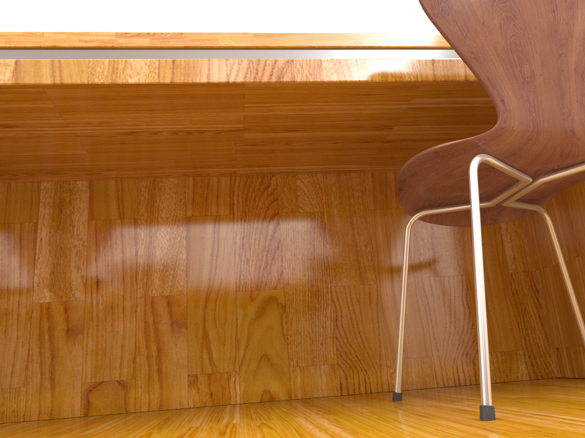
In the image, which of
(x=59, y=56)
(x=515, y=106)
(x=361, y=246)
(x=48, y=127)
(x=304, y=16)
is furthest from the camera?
(x=304, y=16)

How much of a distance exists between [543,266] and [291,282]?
641mm

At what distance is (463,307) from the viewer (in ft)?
4.19

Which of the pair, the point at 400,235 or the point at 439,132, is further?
the point at 400,235

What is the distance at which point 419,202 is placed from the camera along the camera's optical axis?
99cm

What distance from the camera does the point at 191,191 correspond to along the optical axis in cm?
129

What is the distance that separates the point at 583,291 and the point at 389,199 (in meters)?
0.49

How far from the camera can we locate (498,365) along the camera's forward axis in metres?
1.24

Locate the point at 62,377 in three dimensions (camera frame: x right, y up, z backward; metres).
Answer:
(-0.52, -0.36, -1.14)

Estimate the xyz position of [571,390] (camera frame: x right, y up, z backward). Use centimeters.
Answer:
(49, -30, -89)

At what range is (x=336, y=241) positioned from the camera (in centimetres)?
129

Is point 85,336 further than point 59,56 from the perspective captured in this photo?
No

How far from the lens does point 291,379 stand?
1185mm

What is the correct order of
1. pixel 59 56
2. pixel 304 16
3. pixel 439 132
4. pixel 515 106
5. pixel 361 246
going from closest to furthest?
pixel 515 106 → pixel 439 132 → pixel 361 246 → pixel 59 56 → pixel 304 16

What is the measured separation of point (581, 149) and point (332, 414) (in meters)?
0.56

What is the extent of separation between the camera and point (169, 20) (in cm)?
484

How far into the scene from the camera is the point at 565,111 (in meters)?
0.76

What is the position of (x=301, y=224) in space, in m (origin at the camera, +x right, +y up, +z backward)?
(0.02, -0.02, -1.29)

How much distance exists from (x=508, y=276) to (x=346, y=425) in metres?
0.84

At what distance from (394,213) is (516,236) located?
333 millimetres

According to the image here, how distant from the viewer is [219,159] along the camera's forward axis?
1204 mm

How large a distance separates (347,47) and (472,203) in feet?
3.11
